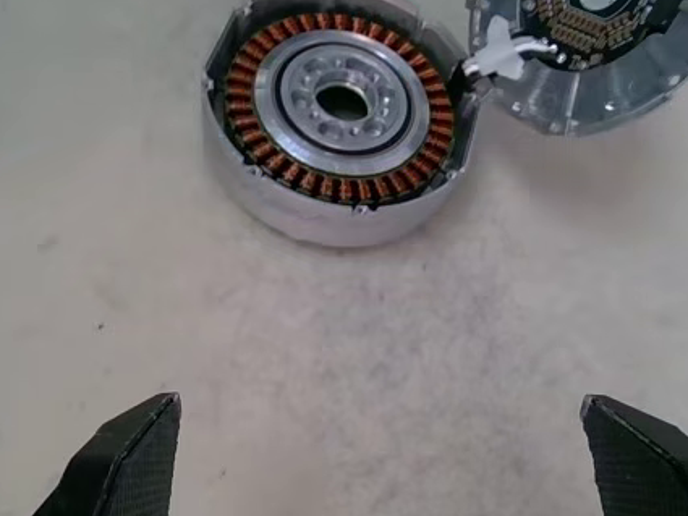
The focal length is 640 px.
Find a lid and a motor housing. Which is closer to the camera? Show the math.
Lid: pixel (624, 12), depth ≈ 17.5 cm
Motor housing: pixel (342, 107), depth ≈ 20.8 cm
Depths: 17.5 < 20.8
Answer: lid
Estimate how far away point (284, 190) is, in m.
0.19
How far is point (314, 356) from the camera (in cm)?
19.4
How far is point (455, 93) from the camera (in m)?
0.21
